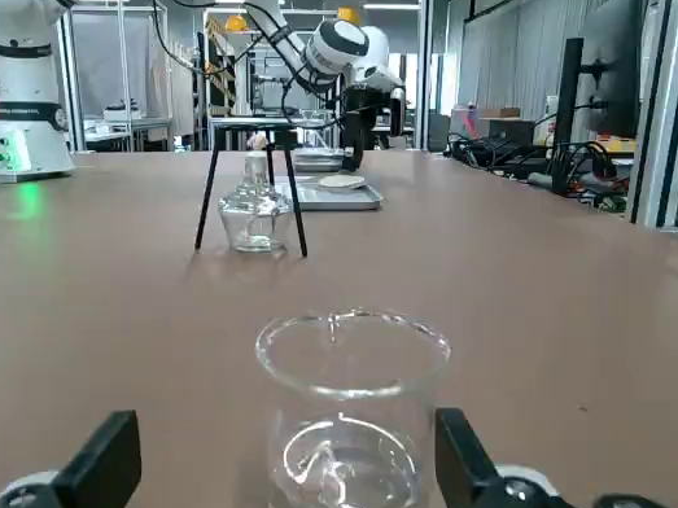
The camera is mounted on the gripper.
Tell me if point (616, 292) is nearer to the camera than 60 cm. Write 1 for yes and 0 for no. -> 1
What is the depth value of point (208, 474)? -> 19.9 cm.
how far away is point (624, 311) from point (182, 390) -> 31.2 cm.
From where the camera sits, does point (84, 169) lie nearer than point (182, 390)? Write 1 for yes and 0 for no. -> 0
